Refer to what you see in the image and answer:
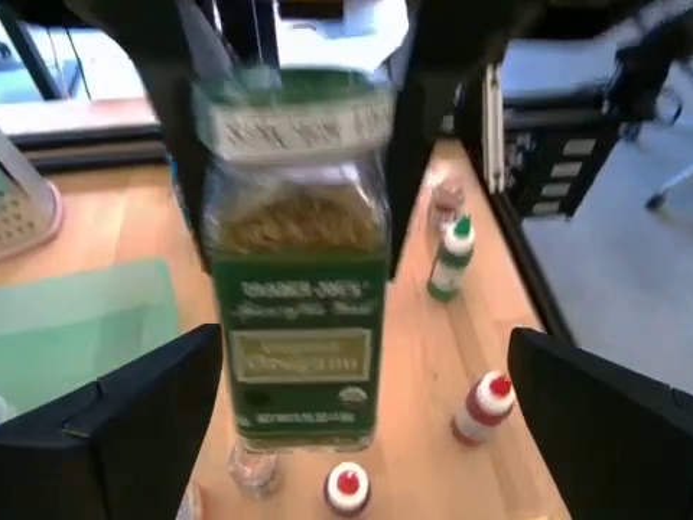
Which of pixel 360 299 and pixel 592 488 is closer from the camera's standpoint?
pixel 592 488

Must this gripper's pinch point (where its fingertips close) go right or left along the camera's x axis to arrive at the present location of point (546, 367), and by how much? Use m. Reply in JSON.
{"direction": "right", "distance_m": 0.035}

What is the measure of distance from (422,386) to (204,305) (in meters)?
0.248

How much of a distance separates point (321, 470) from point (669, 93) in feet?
2.330

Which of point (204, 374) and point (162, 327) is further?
point (162, 327)

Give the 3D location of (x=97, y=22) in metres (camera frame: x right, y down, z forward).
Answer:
(-0.061, -0.058, 0.110)

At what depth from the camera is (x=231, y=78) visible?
0.100 metres

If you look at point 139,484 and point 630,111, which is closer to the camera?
point 139,484

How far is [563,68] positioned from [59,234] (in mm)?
2444

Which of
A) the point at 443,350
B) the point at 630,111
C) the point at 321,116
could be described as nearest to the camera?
the point at 321,116

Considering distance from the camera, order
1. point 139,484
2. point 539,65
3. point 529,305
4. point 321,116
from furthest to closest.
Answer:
point 539,65
point 529,305
point 321,116
point 139,484

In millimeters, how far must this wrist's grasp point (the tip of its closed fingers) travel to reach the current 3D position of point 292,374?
23

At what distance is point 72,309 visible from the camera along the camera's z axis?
500 mm

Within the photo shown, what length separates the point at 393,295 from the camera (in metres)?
0.526

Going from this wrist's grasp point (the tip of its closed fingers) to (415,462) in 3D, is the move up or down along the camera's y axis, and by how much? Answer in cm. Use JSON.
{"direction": "down", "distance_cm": 16.1}

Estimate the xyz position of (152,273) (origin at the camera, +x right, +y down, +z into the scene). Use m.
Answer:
(-0.226, 0.016, 0.531)

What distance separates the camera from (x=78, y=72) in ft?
7.414

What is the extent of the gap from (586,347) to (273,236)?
1522mm

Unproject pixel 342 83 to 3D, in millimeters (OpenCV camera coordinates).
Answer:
(-1, -37, 97)

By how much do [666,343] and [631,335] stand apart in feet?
0.317

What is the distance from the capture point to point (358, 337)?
0.116 m

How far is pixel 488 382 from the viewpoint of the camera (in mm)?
365

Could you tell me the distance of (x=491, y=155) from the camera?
0.626 metres

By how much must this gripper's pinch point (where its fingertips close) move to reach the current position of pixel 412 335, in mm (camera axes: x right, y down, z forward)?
(64, 60, 386)

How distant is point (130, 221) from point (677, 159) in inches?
83.76

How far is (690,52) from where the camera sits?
0.620 metres

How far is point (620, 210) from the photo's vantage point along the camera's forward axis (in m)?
1.758
